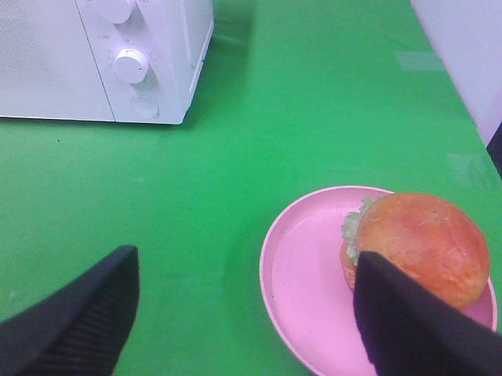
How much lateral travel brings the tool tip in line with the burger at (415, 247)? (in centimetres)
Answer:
12.6 cm to the right
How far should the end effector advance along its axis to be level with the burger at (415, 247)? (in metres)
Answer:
0.152 m
